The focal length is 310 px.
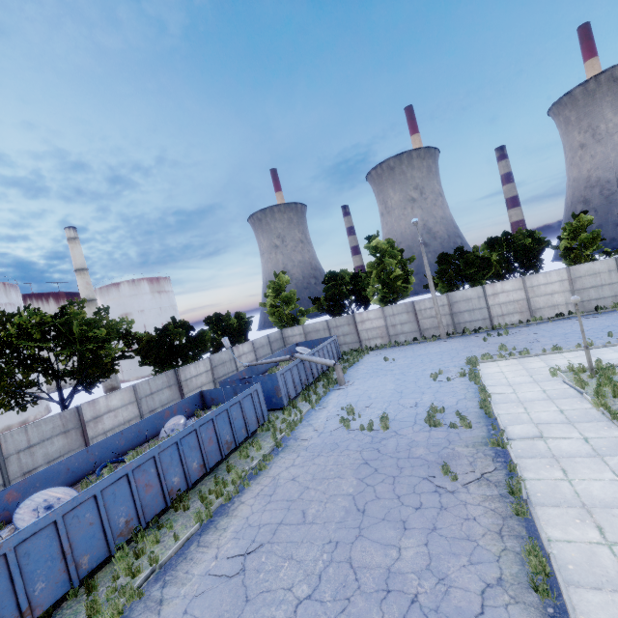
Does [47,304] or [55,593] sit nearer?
[55,593]

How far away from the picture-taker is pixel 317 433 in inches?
557

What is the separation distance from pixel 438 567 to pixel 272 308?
96.9 ft

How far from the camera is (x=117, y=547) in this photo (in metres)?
8.78

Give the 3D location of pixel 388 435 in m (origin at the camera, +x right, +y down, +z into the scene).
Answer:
(3.17, 5.02, 12.31)

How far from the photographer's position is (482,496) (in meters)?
7.89

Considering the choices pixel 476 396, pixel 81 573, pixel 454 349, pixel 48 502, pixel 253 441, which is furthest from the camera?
pixel 454 349

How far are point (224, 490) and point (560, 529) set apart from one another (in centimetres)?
982

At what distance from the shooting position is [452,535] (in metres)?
6.98

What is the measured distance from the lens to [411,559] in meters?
6.63

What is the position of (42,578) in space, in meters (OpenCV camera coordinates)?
(-6.43, 6.50, 7.44)

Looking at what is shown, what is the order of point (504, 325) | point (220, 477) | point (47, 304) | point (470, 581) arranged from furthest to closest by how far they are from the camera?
point (47, 304)
point (504, 325)
point (220, 477)
point (470, 581)

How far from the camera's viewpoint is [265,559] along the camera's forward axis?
25.0 ft

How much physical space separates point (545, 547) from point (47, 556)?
11.3 meters

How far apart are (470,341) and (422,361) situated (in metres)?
5.23

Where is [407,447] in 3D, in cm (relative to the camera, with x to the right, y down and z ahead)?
(354, 495, 1105)

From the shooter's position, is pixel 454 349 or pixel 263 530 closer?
pixel 263 530

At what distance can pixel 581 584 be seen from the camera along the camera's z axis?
5.35 m

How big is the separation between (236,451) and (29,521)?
7186 mm

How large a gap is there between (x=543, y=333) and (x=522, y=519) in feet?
60.2

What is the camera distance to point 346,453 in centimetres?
1171

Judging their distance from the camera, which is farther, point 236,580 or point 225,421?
point 225,421

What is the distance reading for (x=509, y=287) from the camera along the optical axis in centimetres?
2555
